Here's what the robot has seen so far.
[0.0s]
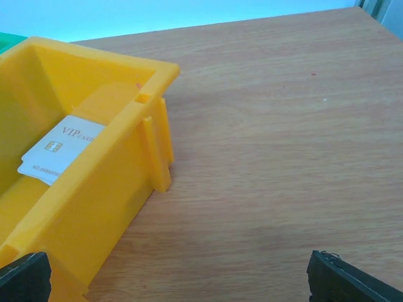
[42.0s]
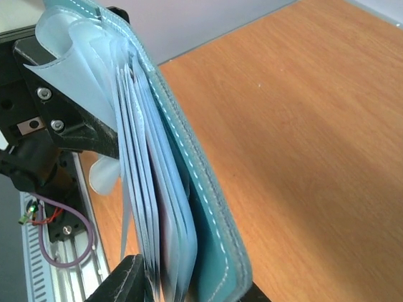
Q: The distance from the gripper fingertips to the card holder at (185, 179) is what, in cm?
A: 3.4 cm
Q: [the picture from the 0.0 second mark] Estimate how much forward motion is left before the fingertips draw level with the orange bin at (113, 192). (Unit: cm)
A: 5.0 cm
